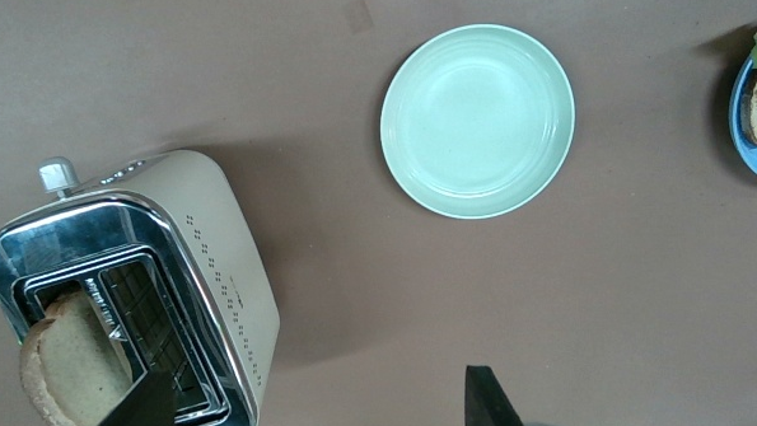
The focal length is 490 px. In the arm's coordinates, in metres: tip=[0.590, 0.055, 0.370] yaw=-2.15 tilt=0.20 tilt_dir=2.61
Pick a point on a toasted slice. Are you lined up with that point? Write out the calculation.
Toasted slice: at (76, 378)
Where the gripper would land: (339, 148)
Offset right in the picture: about -0.195 m
Offset up in the picture: about -0.125 m
Picture right, in the arm's axes = (cos(yaw), sin(yaw)) = (cos(-2.15), sin(-2.15)) = (-0.547, -0.837)
Picture up, in the arm's axes = (-sin(yaw), cos(yaw)) = (0.837, -0.547)
Move = offset right * picture right + offset up * picture up = -0.195 * (-0.547, -0.837) + (-0.125) * (0.837, -0.547) = (0.002, 0.232) m
Goal = tip + move = (0.590, 0.055) + (0.002, 0.232) = (0.592, 0.287) m
Length of the move = sqrt(0.002^2 + 0.232^2) = 0.232 m
Lined up (within 0.02 m)? 0.232 >= 0.02, so no
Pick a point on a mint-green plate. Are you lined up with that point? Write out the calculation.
Mint-green plate: at (479, 116)
Where the gripper would land: (339, 148)
Offset right in the picture: about 0.147 m
Offset up in the picture: about 0.031 m
Picture right, in the arm's axes = (cos(yaw), sin(yaw)) = (cos(-2.15), sin(-2.15)) = (-0.547, -0.837)
Picture up, in the arm's axes = (-sin(yaw), cos(yaw)) = (0.837, -0.547)
Move = offset right * picture right + offset up * picture up = 0.147 * (-0.547, -0.837) + 0.031 * (0.837, -0.547) = (-0.054, -0.140) m
Goal = tip + move = (0.590, 0.055) + (-0.054, -0.140) = (0.536, -0.085) m
Length of the move = sqrt((-0.054)^2 + (-0.140)^2) = 0.150 m
Lined up (within 0.02 m)? 0.150 >= 0.02, so no
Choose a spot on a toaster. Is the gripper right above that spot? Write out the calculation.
Toaster: at (150, 237)
Where the gripper would land: (339, 148)
Offset right in the picture: about -0.135 m
Offset up in the picture: about -0.024 m
Picture right, in the arm's axes = (cos(yaw), sin(yaw)) = (cos(-2.15), sin(-2.15)) = (-0.547, -0.837)
Picture up, in the arm's axes = (-sin(yaw), cos(yaw)) = (0.837, -0.547)
Move = offset right * picture right + offset up * picture up = -0.135 * (-0.547, -0.837) + (-0.024) * (0.837, -0.547) = (0.054, 0.126) m
Goal = tip + move = (0.590, 0.055) + (0.054, 0.126) = (0.644, 0.181) m
Length of the move = sqrt(0.054^2 + 0.126^2) = 0.137 m
Lined up (within 0.02 m)? 0.137 >= 0.02, so no
